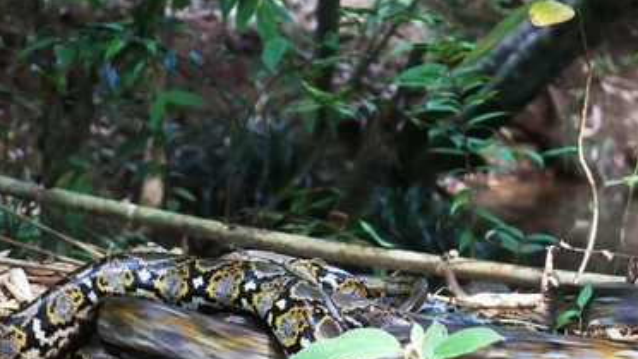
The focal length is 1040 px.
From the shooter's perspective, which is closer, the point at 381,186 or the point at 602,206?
the point at 381,186

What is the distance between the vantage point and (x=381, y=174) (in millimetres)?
8249

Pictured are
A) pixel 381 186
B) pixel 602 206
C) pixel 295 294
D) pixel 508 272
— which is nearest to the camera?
pixel 295 294

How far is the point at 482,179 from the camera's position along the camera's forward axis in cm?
1069

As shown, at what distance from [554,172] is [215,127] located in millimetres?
4062

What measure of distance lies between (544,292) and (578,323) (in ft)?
0.69

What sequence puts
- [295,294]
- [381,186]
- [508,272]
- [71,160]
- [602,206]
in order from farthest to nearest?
[602,206] → [381,186] → [71,160] → [508,272] → [295,294]

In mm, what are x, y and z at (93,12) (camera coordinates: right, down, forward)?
(-2187, -1623, 10354)

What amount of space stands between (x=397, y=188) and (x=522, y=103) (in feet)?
4.15

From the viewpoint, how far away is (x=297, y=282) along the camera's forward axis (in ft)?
9.63

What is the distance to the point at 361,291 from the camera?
10.7 ft

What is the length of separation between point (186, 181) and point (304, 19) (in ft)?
11.2

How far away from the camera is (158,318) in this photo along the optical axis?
9.44ft

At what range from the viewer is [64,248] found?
5.55 metres

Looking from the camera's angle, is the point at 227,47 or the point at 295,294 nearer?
the point at 295,294

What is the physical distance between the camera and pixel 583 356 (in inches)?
104

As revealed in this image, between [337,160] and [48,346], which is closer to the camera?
[48,346]

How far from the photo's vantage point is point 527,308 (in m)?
3.40

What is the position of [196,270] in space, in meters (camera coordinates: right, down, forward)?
(-0.35, 0.26, 3.10)

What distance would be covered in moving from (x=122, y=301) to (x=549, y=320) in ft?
4.11

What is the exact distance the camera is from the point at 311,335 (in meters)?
2.72

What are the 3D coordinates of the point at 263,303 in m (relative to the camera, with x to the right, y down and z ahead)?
(-0.15, 0.34, 2.92)

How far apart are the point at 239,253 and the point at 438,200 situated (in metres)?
5.43
